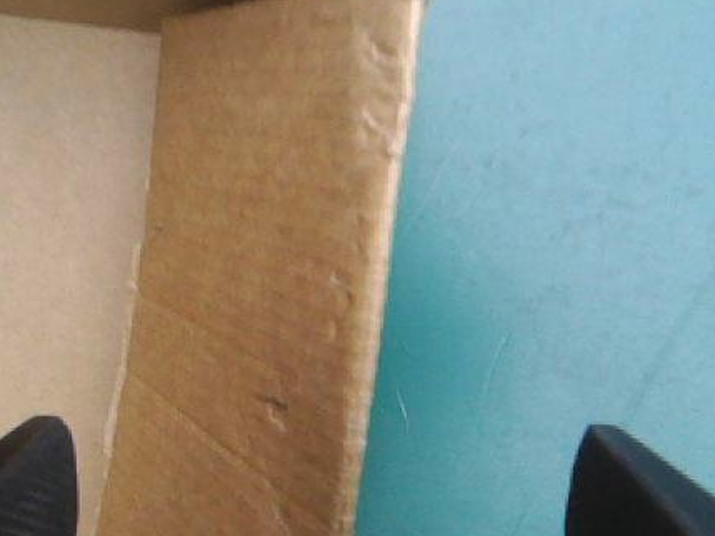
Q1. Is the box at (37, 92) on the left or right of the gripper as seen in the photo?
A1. Left.

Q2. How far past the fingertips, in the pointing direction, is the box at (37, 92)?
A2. Approx. 5.0 inches.

